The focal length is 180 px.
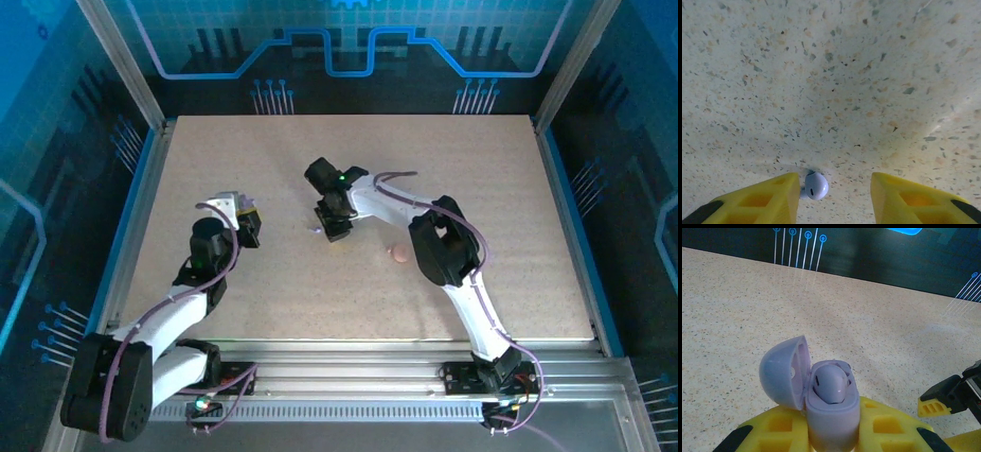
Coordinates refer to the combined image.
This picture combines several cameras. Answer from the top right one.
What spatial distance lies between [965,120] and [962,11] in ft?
0.136

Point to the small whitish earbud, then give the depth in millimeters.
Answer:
(816,185), 110 millimeters

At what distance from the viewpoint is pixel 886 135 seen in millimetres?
88

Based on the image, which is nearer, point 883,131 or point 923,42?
point 923,42

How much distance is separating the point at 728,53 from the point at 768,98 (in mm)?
28

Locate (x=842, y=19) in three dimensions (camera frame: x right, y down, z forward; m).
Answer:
(0.004, -0.034, 0.065)

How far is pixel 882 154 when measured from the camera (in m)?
0.095

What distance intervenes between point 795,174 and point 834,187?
46mm

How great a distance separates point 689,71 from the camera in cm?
9.7

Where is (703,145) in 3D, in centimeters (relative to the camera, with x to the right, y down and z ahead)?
(-9.5, 2.3, 13.4)

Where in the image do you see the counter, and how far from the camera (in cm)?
[845,70], 7.6 cm

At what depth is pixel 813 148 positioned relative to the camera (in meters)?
0.106

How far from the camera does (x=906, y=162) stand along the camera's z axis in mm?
94

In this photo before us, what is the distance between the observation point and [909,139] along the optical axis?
0.283 feet

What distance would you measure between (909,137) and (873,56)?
1.64 inches

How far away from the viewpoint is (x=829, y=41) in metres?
0.071

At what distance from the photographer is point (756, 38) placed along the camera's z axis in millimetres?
77
